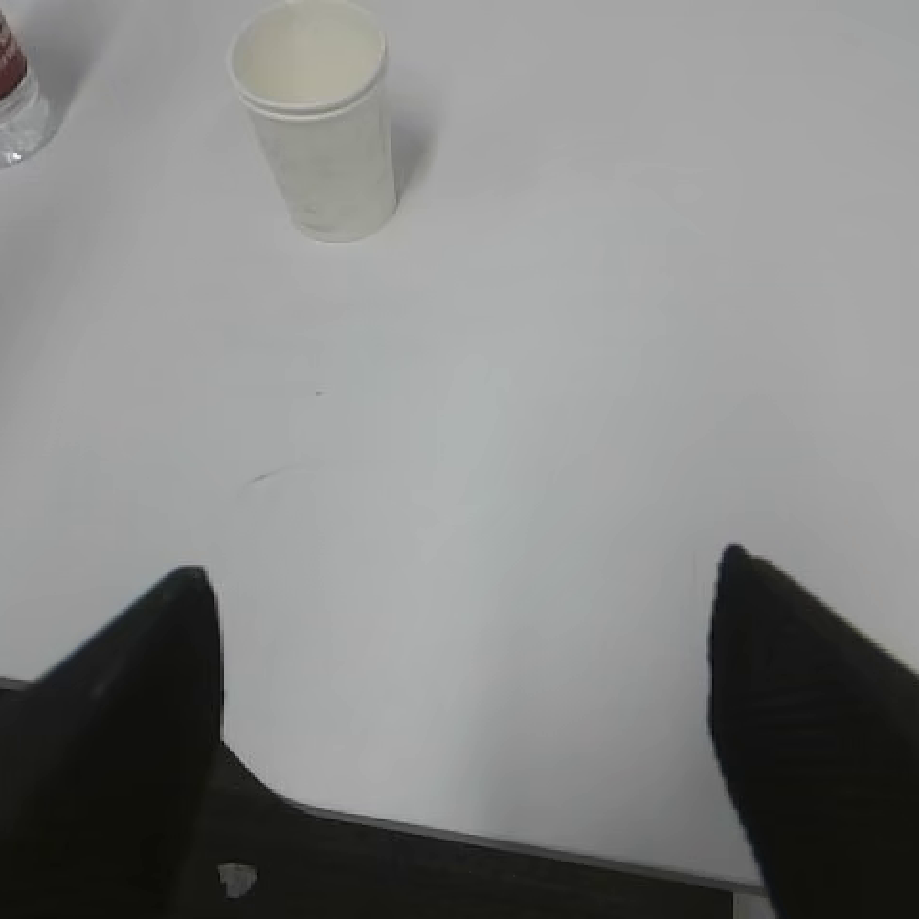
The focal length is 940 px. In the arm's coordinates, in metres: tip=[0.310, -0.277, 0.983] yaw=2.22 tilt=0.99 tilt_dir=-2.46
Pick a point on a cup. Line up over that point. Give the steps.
Cup: pixel (314, 121)
Spot straight below the gripper: (494, 863)
Offset right in the picture ≈ -0.063 m
Offset up in the picture ≈ 0.273 m
Picture right, in the arm's axes = (cos(yaw), sin(yaw)) = (cos(2.22), sin(2.22)) = (-0.605, 0.797)
Picture up, in the arm's axes = (-sin(yaw), cos(yaw)) = (-0.797, -0.605)
Move = offset right * picture right + offset up * picture up = -0.063 * (-0.605, 0.797) + 0.273 * (-0.797, -0.605) = (-0.179, -0.215) m
Goal = tip + move = (0.310, -0.277) + (-0.179, -0.215) = (0.131, -0.492) m
Distance to move = sqrt((-0.179)^2 + (-0.215)^2) = 0.280 m
Lined up before moving (within 0.02 m)? 0.280 >= 0.02, so no
